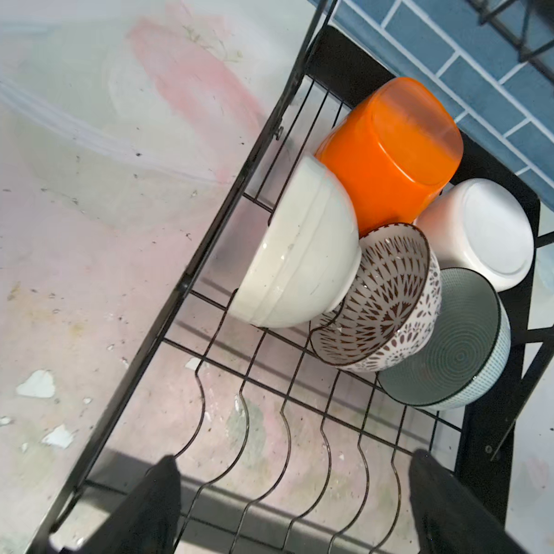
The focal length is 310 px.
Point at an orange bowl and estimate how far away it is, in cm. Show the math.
Pixel: (392, 153)
Edge pixels: (353, 109), (428, 204)
Size in the image = √((428 − 353)² + (204 − 109)²) = 121 px
True size ≈ 9.0 cm
Depth = focal length × true size ÷ size in the image = 310 × 9.0 ÷ 121 = 23.1 cm
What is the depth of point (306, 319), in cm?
20.2
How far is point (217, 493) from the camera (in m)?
0.231
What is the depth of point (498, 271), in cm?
27.4
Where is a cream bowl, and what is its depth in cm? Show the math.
Pixel: (306, 260)
Edge pixels: (275, 327), (341, 186)
Size in the image = √((341 − 275)² + (327 − 186)²) = 156 px
True size ≈ 9.2 cm
Depth = focal length × true size ÷ size in the image = 310 × 9.2 ÷ 156 = 18.3 cm
